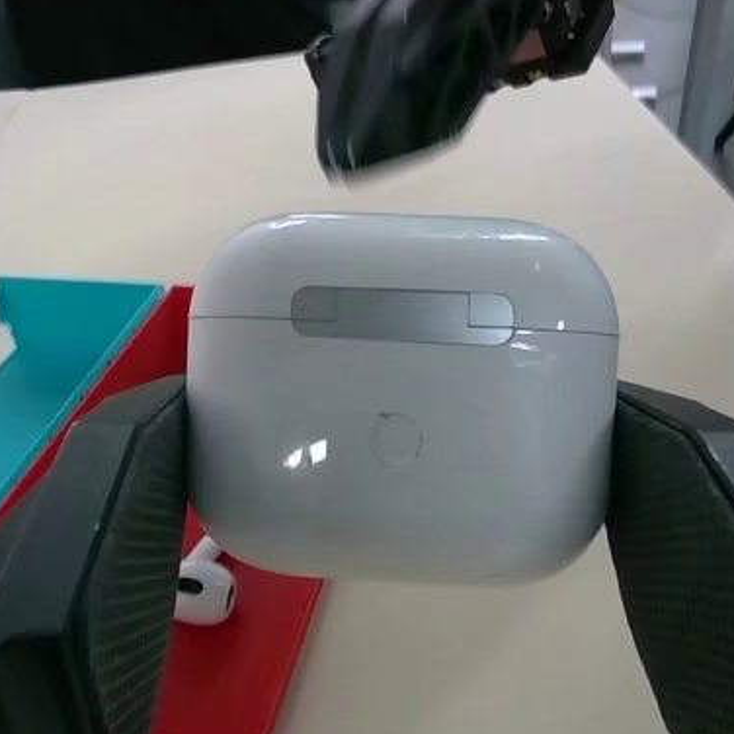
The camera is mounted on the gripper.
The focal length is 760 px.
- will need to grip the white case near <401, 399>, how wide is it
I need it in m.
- ~0.052 metres.
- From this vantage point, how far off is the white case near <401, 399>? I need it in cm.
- ~8.9 centimetres.
